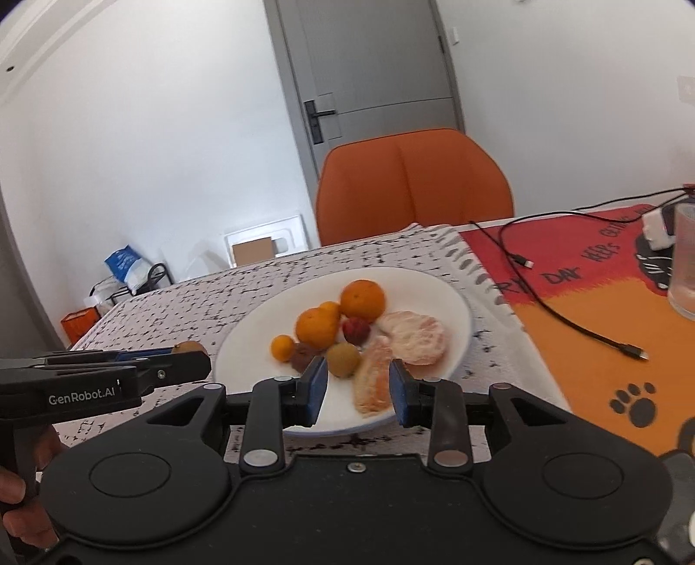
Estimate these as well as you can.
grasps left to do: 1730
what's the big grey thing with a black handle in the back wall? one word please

door

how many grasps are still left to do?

there are 1730 grasps left to do.

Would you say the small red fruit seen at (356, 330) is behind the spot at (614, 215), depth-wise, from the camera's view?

no

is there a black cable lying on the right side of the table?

yes, there is

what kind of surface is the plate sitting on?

a table with a patterned cloth

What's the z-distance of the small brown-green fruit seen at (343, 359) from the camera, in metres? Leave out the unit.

0.245

